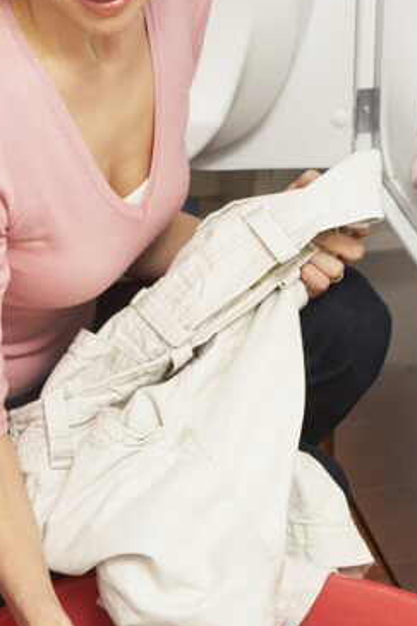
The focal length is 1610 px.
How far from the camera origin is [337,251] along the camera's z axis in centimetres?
176

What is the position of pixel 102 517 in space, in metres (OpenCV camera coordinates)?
(-0.10, 0.20, 1.58)

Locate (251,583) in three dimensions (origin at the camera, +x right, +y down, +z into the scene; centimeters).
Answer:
(4, 26, 156)

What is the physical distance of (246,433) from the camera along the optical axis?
1.64 metres

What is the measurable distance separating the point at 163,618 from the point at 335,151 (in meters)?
0.88

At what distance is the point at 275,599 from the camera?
158 cm

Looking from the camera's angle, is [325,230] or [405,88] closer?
[325,230]

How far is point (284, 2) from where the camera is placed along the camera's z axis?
210 centimetres

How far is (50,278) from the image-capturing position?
5.44 feet

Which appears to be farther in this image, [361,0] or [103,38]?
[361,0]

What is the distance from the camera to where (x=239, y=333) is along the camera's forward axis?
5.64 ft

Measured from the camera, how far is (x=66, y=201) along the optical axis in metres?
1.62

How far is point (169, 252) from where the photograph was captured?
1.90 meters

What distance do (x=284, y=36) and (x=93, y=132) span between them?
1.80ft

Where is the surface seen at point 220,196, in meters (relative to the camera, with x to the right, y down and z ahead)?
(0.02, -0.19, 2.61)

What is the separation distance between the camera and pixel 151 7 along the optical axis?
5.78 feet

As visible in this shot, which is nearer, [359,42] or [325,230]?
[325,230]

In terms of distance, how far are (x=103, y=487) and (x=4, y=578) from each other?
142 mm

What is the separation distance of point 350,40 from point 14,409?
742mm

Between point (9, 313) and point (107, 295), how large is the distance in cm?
24

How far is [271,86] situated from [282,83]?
0.02 metres
